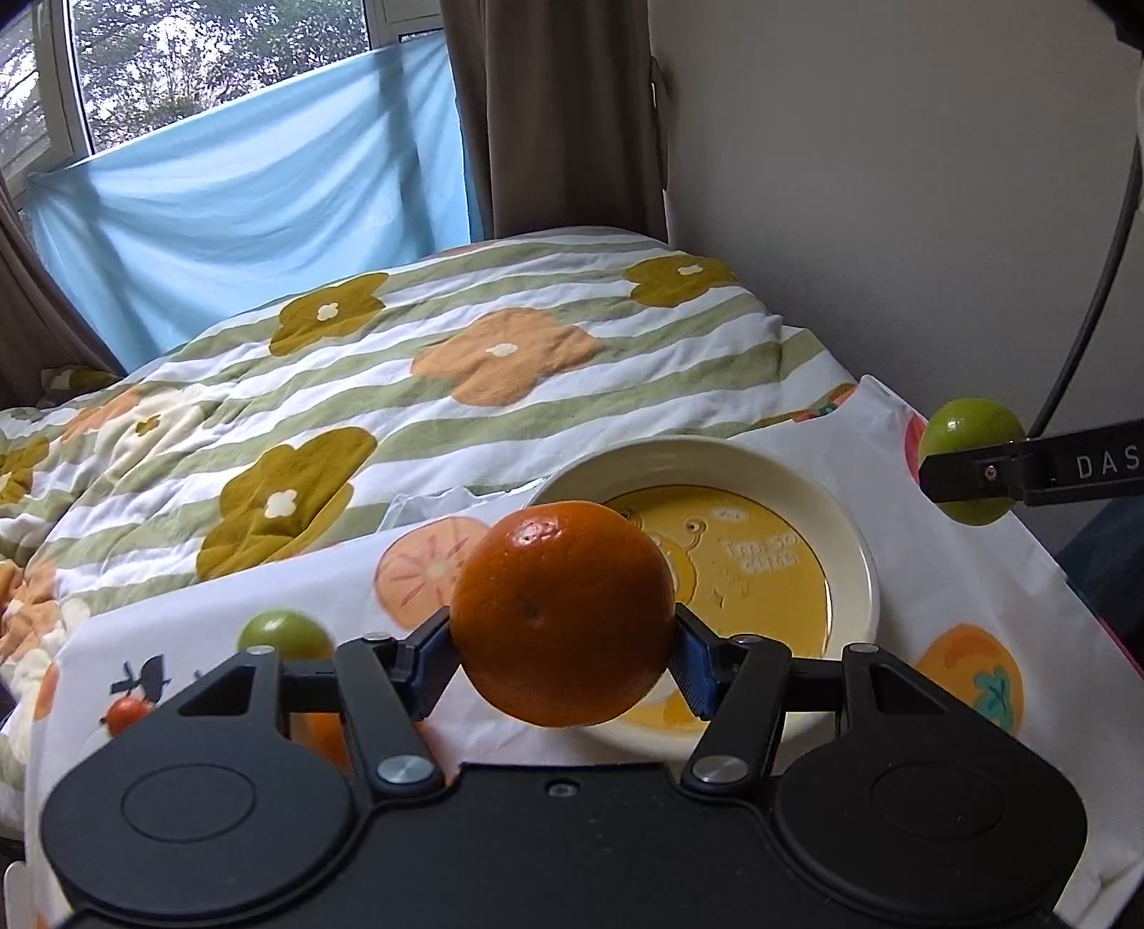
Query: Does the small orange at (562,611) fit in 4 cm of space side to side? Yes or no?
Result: No
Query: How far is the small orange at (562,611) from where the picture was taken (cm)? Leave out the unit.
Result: 11.5
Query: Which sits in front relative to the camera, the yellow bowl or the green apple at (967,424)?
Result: green apple
